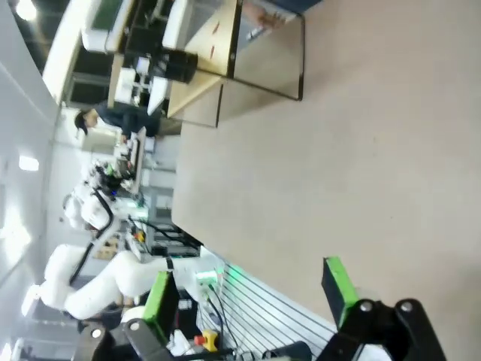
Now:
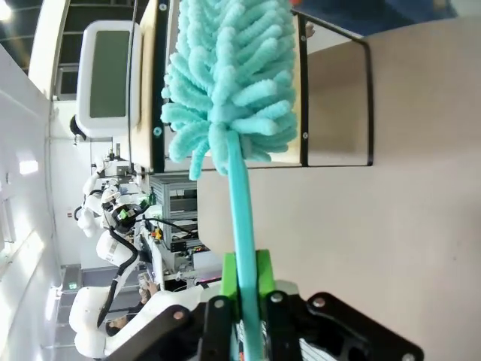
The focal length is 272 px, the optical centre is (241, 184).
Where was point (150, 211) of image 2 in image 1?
[137, 212]
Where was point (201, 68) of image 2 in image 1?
out of view
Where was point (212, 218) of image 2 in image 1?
[183, 195]
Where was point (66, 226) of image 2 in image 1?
[56, 230]
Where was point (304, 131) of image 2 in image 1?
[232, 51]
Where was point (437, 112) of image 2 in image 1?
[346, 45]
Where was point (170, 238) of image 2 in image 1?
[152, 242]
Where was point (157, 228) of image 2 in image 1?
[141, 230]
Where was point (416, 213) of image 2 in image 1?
[334, 128]
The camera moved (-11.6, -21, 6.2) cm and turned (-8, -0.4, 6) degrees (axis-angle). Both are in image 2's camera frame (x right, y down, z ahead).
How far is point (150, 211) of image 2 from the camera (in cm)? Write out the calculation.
Same point in image 1: (137, 212)
Lens distortion: too large to triangulate
Estimated depth: about 232.0 cm
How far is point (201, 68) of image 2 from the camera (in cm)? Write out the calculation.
Same point in image 1: out of view, so can't triangulate
Estimated depth: about 12.8 cm
